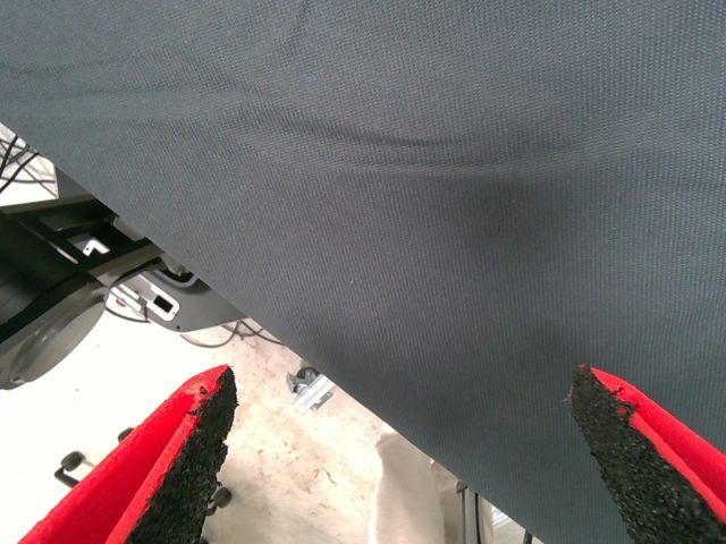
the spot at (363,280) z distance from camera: 0.147 meters
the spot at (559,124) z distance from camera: 0.116 meters
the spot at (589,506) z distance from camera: 0.174 meters
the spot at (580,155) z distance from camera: 0.119 meters
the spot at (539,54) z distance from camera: 0.110 meters
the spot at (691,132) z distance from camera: 0.112 meters
